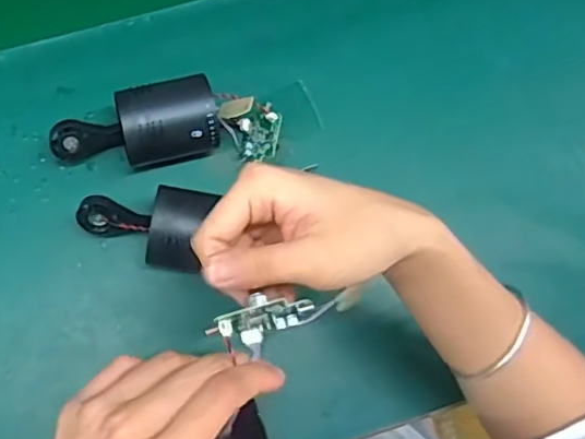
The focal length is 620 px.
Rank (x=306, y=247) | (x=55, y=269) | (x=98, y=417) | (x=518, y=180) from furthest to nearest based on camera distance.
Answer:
(x=518, y=180) > (x=55, y=269) > (x=306, y=247) > (x=98, y=417)

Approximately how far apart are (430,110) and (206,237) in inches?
11.43

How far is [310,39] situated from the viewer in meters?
0.518

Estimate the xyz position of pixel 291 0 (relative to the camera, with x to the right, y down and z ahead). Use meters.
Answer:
(-0.002, -0.181, 0.513)

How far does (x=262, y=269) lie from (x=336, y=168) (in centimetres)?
24.0

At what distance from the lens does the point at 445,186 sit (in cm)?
52.3

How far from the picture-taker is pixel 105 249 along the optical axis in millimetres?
425

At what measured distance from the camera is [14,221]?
1.382 feet

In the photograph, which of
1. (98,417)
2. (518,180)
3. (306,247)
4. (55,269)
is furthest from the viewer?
(518,180)

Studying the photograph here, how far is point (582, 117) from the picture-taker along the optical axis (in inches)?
21.10

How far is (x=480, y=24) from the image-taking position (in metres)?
0.549

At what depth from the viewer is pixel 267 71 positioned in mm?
511

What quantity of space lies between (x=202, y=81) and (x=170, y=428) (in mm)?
248

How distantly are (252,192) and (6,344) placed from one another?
230mm

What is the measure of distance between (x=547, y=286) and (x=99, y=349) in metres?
0.336

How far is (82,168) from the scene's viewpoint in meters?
0.439

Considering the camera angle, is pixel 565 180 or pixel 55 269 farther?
pixel 565 180

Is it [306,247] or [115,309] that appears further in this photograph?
[115,309]

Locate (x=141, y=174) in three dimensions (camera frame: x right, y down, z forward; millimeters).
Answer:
(-111, -33, 444)

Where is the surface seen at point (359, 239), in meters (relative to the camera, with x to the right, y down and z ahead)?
(0.029, 0.009, 0.305)

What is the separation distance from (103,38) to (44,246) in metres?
0.169

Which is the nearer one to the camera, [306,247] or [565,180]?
[306,247]

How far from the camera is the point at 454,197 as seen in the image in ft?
1.714
